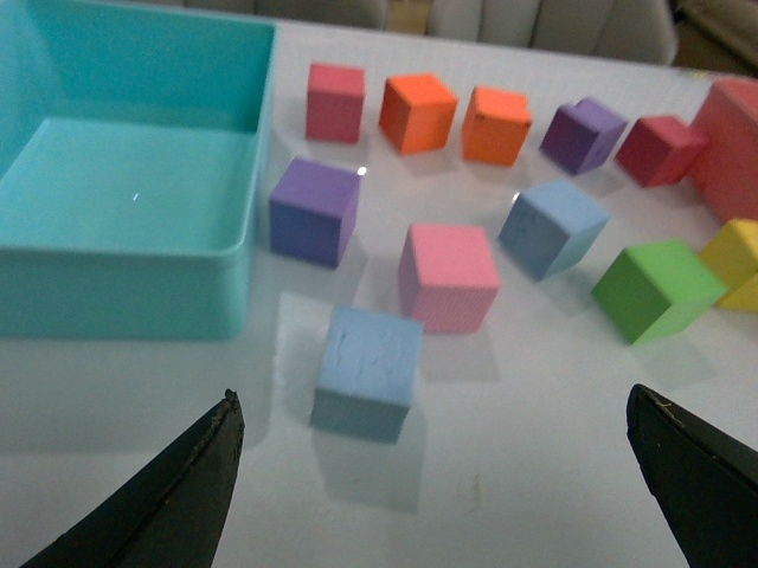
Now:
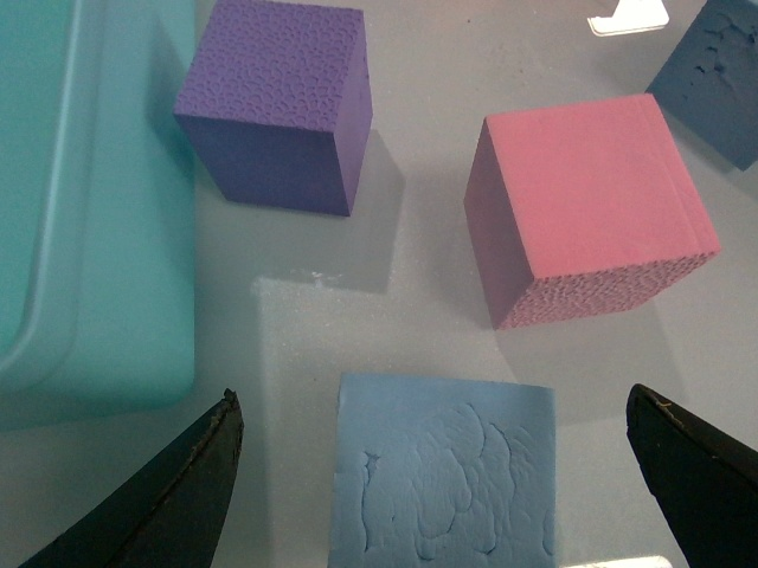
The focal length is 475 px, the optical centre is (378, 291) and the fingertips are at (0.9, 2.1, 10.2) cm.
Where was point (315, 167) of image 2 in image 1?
[327, 236]
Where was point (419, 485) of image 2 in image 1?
[363, 346]
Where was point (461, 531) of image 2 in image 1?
[377, 364]
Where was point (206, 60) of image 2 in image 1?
[287, 181]
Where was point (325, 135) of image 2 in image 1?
[338, 218]
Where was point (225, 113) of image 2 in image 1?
[293, 202]
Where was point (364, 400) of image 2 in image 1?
[344, 315]
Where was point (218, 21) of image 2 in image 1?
[293, 167]
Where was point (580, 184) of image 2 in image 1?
[446, 254]
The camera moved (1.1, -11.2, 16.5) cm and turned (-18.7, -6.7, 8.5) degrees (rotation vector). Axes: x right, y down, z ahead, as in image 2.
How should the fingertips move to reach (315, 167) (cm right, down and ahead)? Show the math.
Match in image 1: (327, 236)
Lens distortion: small
Without the rotation = (327, 236) rotated by (18.7, 6.7, -8.5) degrees = (360, 73)
Disparity in y = 73 - 167 = -94 px
Pixels from centre = 73 - 291 = -218 px
Depth = (focal length · move down - pixels from centre · move ahead) / disparity = (475 · (-11.2) - (-218) · 16.5) / (-94) = (-5320 - (-3597)) / (-94) = -1723 / (-94) = 18.3 cm
Right of the camera = (x - centre x) · depth / focal length = (315 - 378) · 18.3 / 475 = -2.4 cm
Down from the camera = (y - centre y) · depth / focal length = (167 - 291) · 18.3 / 475 = -4.8 cm
From the fingertips = (right, down, depth) - fingertips = (-2.4, -4.8, 18.3) - (0.9, 2.1, 10.2) = (-3.3, -6.9, 8.1) cm
Between the fingers? no
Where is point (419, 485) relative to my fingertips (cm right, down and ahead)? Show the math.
Match in image 1: (363, 346)
Lens distortion: small
Without the rotation = (363, 346) rotated by (18.7, 6.7, -8.5) degrees = (416, 187)
Disparity in y = 187 - 485 = -298 px
Pixels from centre = 187 - 291 = -104 px
Depth = (focal length · move down - pixels from centre · move ahead) / disparity = (475 · (-11.2) - (-104) · 16.5) / (-298) = (-5320 - (-1716)) / (-298) = -3604 / (-298) = 12.1 cm
Right of the camera = (x - centre x) · depth / focal length = (419 - 378) · 12.1 / 475 = 1.0 cm
Down from the camera = (y - centre y) · depth / focal length = (485 - 291) · 12.1 / 475 = 4.9 cm
From the fingertips = (right, down, depth) - fingertips = (1.0, 4.9, 12.1) - (0.9, 2.1, 10.2) = (0.1, 2.8, 1.9) cm
Between the fingers? no
